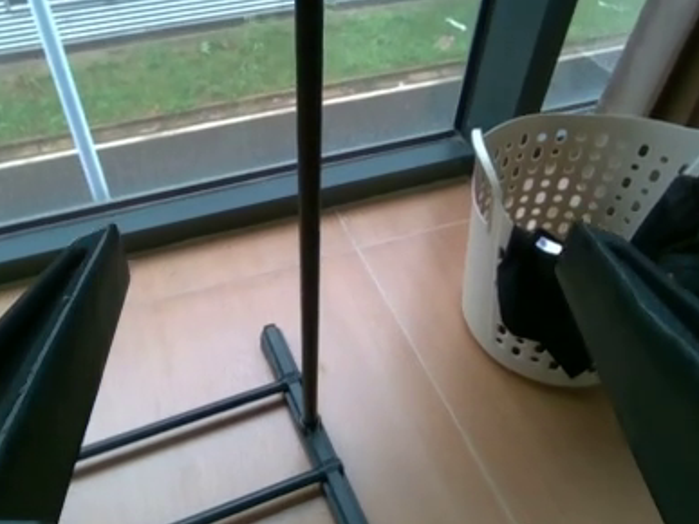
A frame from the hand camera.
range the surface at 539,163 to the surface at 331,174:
45.8 cm
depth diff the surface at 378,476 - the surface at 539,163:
-16.3 cm
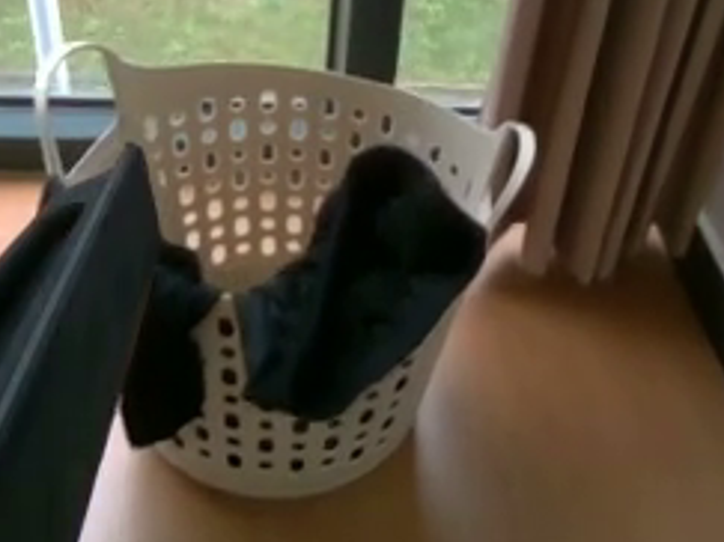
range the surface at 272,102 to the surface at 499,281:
45.3 cm
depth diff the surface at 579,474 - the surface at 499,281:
-24.7 cm
